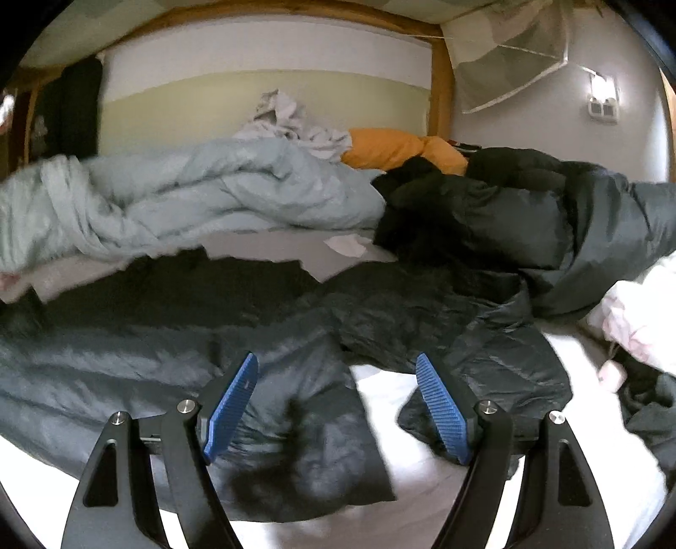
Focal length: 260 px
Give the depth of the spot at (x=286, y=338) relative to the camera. 7.8 in
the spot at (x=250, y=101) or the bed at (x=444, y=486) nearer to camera the bed at (x=444, y=486)
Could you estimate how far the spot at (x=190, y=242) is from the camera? 21.0 in
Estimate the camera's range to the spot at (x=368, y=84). 32.3 in
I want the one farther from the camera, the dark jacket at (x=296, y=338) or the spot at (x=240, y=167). the spot at (x=240, y=167)
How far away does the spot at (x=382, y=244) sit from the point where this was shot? 20.6 in
